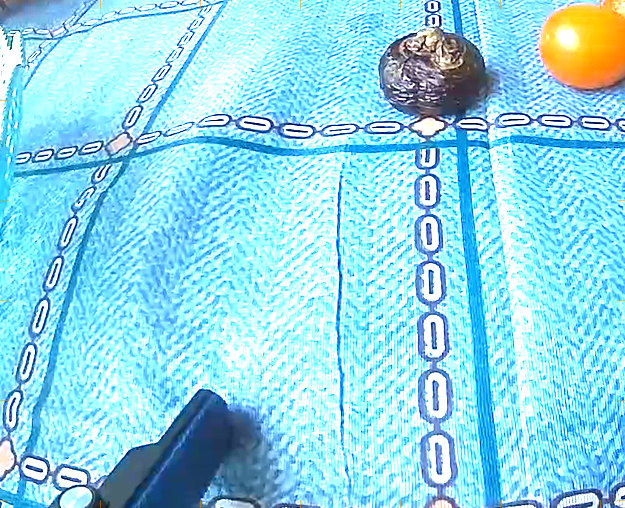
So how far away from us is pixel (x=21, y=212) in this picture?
17.7 cm.
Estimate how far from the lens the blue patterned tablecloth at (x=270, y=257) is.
14.3 cm.
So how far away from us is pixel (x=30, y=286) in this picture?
15.2 cm.
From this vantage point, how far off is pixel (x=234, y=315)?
13.2 cm.
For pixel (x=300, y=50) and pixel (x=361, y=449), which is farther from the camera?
Pixel (x=300, y=50).
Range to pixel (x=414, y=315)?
12.4 cm.
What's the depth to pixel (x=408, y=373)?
11.5 cm.
